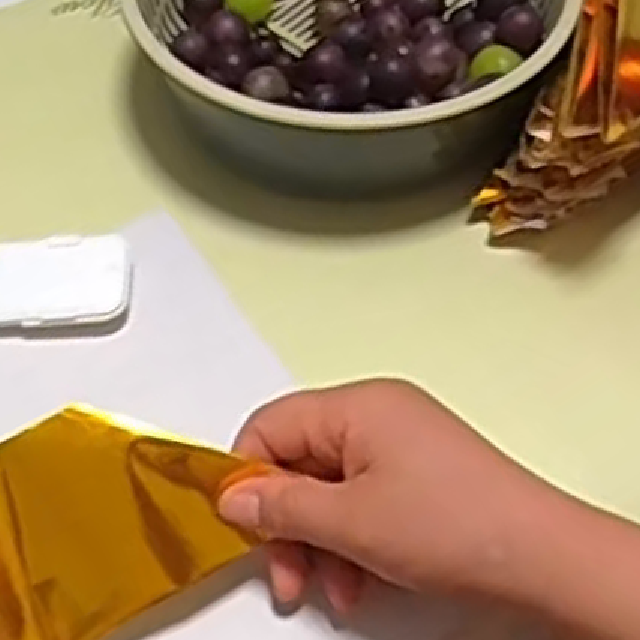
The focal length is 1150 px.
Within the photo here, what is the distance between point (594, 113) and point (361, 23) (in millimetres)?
172

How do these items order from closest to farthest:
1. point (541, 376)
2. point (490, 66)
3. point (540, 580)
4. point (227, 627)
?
1. point (540, 580)
2. point (227, 627)
3. point (541, 376)
4. point (490, 66)

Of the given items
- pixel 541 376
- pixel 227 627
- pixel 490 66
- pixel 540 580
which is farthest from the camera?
pixel 490 66

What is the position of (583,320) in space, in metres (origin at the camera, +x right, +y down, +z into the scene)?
(0.121, 0.000, 0.531)

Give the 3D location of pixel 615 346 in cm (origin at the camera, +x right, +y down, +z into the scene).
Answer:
(13.5, 1.2, 52.9)

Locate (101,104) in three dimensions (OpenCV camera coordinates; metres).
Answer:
(-0.118, -0.116, 0.610)

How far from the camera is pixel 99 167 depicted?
0.58m

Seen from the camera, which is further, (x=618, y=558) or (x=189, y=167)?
(x=189, y=167)

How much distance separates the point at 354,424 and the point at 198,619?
101 millimetres

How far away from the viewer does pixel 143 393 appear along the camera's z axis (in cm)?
51.5

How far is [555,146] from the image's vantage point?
19.66 inches

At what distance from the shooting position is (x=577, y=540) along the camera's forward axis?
1.268 ft

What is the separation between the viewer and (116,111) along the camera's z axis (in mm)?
605

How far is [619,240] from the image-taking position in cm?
54.2

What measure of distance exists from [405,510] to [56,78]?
0.35 meters

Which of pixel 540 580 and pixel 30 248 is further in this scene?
pixel 30 248

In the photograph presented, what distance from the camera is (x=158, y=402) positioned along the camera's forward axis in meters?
0.51

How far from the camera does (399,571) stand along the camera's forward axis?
39.6 cm

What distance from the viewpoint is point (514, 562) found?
1.254 ft

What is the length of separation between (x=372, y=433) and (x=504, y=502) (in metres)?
0.05

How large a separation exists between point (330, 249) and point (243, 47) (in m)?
0.13

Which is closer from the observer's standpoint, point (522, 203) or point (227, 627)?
point (227, 627)

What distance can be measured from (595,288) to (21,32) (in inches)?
13.98
